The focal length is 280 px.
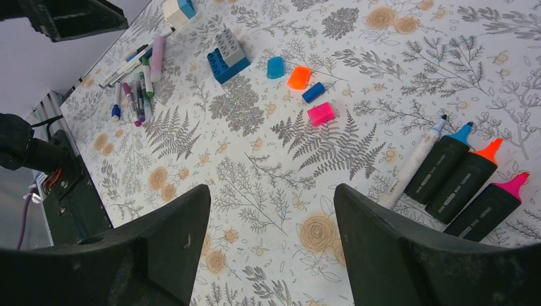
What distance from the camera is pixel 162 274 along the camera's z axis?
87 mm

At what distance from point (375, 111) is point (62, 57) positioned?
845mm

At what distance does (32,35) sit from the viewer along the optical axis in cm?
68.5

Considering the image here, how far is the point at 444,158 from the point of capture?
0.912 feet

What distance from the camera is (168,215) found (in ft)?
0.320

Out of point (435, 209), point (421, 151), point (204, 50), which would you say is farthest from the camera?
point (204, 50)

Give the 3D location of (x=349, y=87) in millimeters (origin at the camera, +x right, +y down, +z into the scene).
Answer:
(104, -93, 372)

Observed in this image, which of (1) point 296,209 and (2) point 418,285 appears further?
(1) point 296,209

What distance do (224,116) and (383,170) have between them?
0.259 meters

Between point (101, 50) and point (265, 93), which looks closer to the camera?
point (265, 93)

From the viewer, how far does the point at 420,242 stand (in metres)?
0.070

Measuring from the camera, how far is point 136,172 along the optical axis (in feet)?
1.617

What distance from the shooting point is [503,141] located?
27.5 centimetres

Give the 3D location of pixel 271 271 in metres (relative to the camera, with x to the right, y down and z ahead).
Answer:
(-0.002, 0.136, 0.325)

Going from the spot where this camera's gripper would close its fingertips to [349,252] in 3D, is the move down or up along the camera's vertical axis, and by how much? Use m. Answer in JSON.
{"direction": "down", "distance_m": 0.023}

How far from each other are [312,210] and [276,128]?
0.434 feet

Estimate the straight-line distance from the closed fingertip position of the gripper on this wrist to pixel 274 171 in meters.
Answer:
0.225

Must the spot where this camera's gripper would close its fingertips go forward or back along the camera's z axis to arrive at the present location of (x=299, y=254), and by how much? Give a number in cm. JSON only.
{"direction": "forward", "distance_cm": 17.0}

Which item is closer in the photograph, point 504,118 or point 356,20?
point 504,118

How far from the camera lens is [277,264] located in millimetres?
325

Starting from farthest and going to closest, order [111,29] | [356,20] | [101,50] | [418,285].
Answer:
[101,50]
[356,20]
[111,29]
[418,285]

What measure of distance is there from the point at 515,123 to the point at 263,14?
0.417 meters

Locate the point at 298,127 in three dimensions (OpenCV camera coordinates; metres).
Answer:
(0.035, -0.039, 0.383)

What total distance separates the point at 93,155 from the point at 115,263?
2.011 ft

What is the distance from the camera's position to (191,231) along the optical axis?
4.56 inches

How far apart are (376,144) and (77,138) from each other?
0.642m

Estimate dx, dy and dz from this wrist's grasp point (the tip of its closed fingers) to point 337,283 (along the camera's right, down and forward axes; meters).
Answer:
(0.069, 0.117, 0.142)
